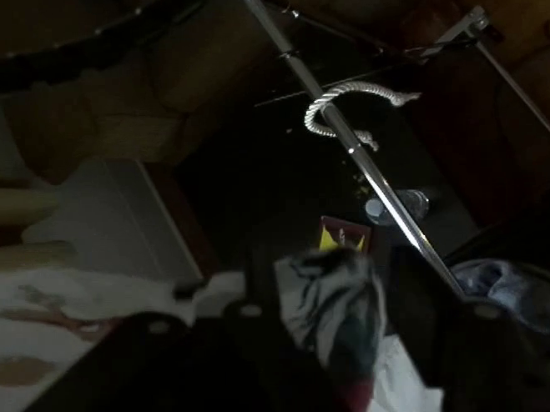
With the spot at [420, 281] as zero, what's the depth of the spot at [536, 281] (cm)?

~63.0 cm.

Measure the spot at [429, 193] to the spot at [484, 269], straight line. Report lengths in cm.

~37.4 cm.

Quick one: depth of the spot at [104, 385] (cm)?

~10.0 cm.

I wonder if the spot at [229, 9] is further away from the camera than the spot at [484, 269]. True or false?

True.

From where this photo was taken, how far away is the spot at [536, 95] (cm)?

~153.9 cm.

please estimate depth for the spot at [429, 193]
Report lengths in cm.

~119.1 cm.

